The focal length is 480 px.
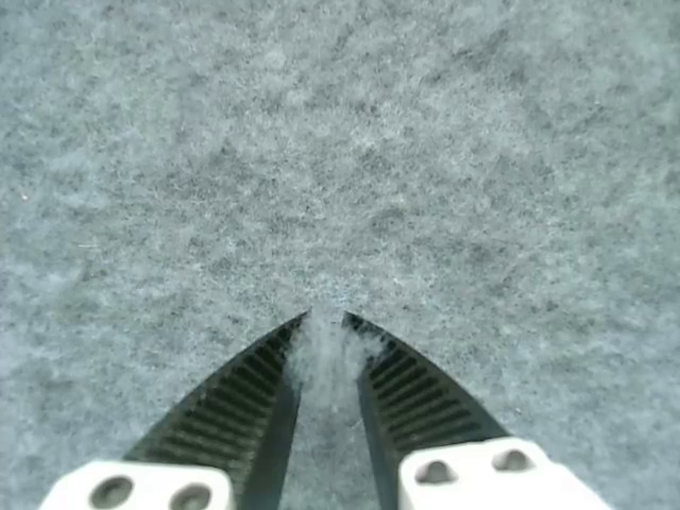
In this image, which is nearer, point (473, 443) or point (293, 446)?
point (473, 443)

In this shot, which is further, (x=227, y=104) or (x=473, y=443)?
(x=227, y=104)

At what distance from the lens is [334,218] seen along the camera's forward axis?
0.455ft

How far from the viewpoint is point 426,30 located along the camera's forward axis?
5.57 inches

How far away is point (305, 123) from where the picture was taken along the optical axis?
0.14m

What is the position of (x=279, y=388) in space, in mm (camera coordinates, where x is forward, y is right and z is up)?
(103, -13, -29)

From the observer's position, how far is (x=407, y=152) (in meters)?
0.14

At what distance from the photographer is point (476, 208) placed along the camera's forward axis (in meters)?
0.14

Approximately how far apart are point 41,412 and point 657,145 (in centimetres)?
19.1

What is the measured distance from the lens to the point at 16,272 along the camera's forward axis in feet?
0.47

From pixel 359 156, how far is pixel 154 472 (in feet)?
0.32

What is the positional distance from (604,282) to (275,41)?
117mm

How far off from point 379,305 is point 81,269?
8.9 cm

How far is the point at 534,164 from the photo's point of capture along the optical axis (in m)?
0.14

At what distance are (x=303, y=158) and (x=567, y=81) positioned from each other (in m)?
0.08

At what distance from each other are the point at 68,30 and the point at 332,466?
6.03 inches

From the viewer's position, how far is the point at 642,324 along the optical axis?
0.13m

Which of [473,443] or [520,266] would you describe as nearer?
[473,443]

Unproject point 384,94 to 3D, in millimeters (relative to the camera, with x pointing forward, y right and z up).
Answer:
(141, 13, 47)

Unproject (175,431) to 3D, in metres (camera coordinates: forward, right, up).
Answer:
(0.086, -0.029, -0.032)

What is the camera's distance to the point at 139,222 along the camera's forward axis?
0.14 metres
